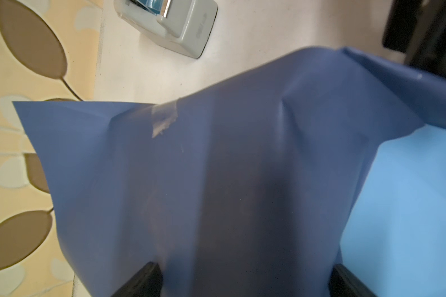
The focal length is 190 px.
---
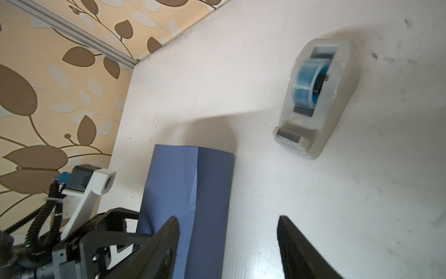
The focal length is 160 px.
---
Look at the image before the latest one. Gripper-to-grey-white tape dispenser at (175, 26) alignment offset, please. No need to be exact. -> Left: 62 millimeters and up: 120 millimeters.
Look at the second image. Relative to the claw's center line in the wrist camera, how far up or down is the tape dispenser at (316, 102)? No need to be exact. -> Up: 44 millimeters.
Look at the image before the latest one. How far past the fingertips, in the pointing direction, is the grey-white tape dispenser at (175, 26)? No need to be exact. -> 147 millimeters.
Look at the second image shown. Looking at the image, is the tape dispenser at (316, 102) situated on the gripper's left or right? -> Right.
